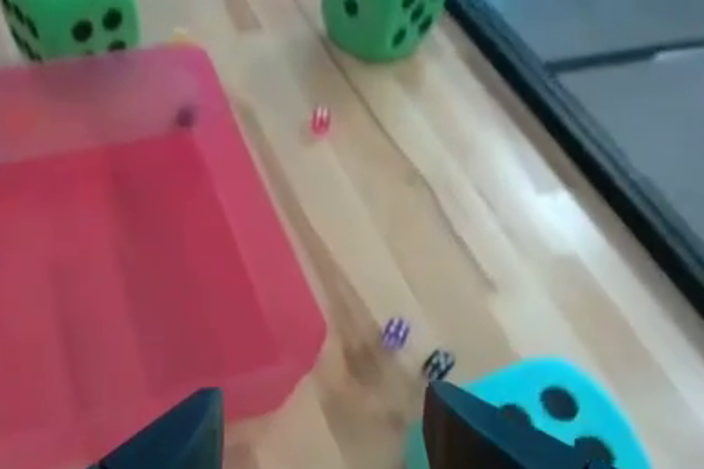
After trading the spots of the bright green die at <61, 22> and the teal die at <540, 391>, which way would the bright green die at <61, 22> have moved in the picture, left or right? right
Suppose a radar at the camera lens pinged once. Would the echo off the bright green die at <61, 22> arrive before the echo off the teal die at <540, 391>? no
Spin the picture a full turn in its own plane. Which side of the bright green die at <61, 22> is the teal die at <540, 391> on then, right or left? right
If the gripper always grabs whichever remaining object is closest to the camera, would it grab the bright green die at <61, 22> later than the teal die at <540, 391>? yes
Treated as a south-up map, would the bright green die at <61, 22> lie to the south of the teal die at <540, 391>? yes
